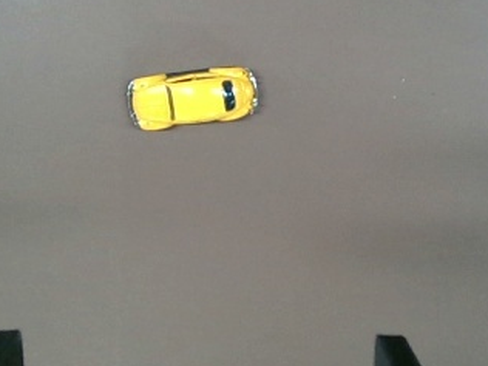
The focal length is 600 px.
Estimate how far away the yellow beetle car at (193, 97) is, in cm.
52.0
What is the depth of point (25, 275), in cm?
57.2
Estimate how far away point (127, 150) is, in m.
0.549
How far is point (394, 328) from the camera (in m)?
0.566
